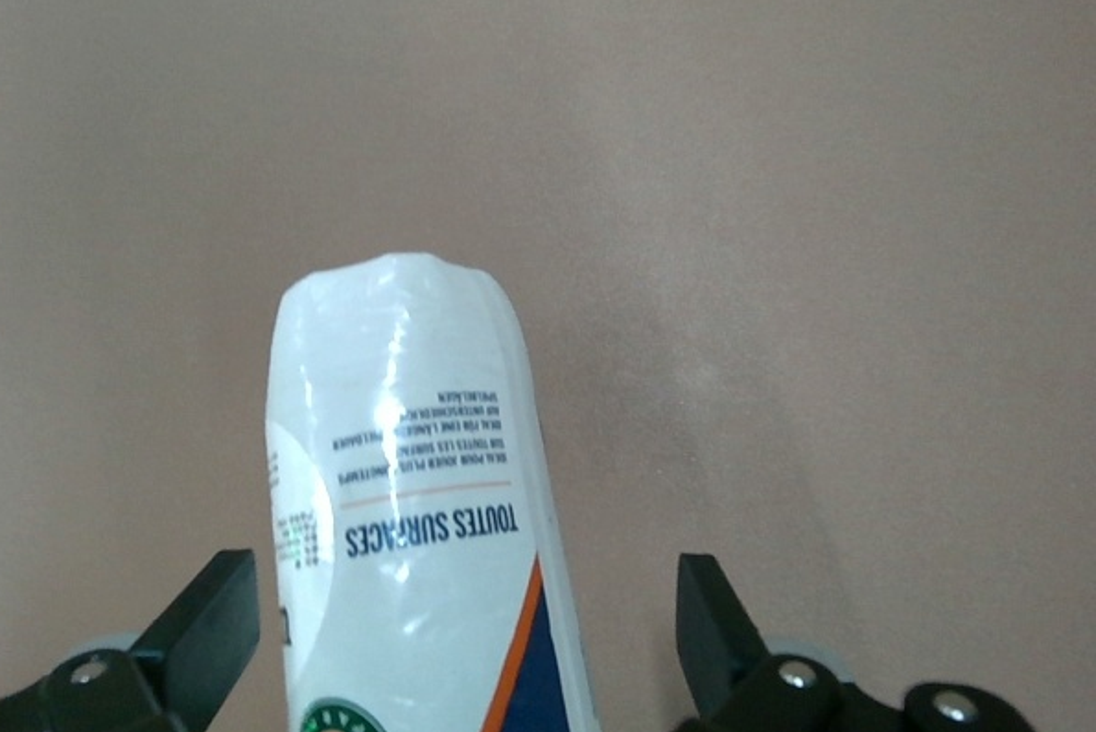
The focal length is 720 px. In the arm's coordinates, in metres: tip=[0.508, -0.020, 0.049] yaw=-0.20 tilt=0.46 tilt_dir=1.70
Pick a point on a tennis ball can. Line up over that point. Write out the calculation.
Tennis ball can: at (415, 502)
Where the gripper would land: (467, 595)
Gap right in the image ≈ -0.006 m
Gap up in the image ≈ 0.018 m
Image right, in the arm's axes = (cos(yaw), sin(yaw)) = (cos(-0.20), sin(-0.20)) = (0.980, -0.199)
Image up, in the arm's axes = (-sin(yaw), cos(yaw)) = (0.199, 0.980)
Move = gap right × image right + gap up × image up = -0.006 × (0.980, -0.199) + 0.018 × (0.199, 0.980) = (-0.002, 0.019) m
Target = tip + move = (0.508, -0.020) + (-0.002, 0.019) = (0.506, -0.001) m
Length of the move = √((-0.002)² + 0.019²) = 0.019 m
Lined up before the move (within 0.02 m)? 0.019 < 0.02, so yes
